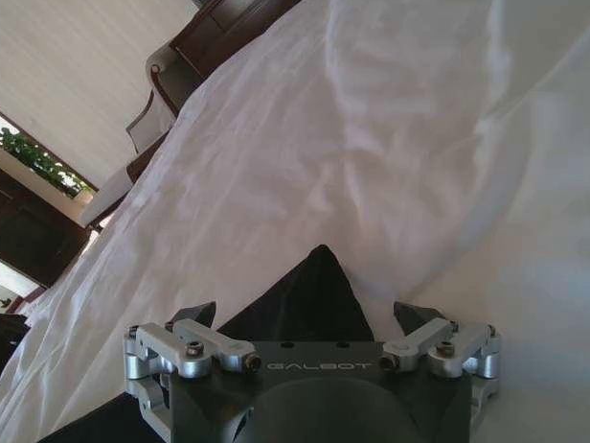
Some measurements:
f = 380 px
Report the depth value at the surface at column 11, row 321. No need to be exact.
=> 291 cm
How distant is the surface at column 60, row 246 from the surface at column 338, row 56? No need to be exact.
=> 492 cm
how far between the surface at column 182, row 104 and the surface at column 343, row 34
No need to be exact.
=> 256 cm
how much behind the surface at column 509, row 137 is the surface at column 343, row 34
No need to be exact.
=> 34 cm
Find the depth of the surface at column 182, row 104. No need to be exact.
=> 285 cm
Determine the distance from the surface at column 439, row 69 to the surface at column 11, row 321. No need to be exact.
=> 363 cm
